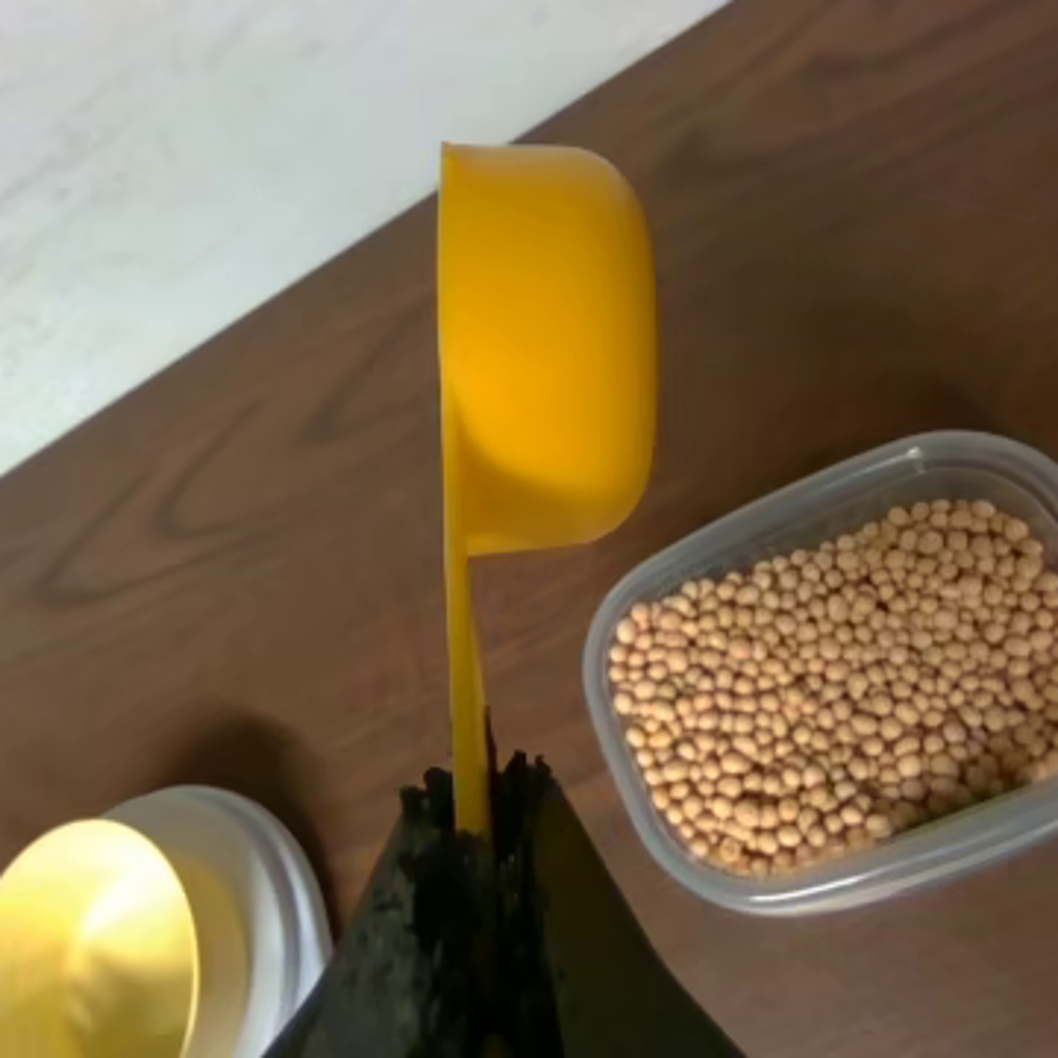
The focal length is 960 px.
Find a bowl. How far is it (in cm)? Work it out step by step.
Location: (953, 465)
Edges: (800, 483), (968, 869)
Size in pixels = √((968 - 800)² + (869 - 483)²) = 421 px
Real size ≈ 12.2 cm
Distance = focal length × real size / size in pixels = 960 × 12.2 / 421 = 27.8 cm
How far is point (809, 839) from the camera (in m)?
0.277
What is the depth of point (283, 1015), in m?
0.367
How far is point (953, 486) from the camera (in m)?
0.304
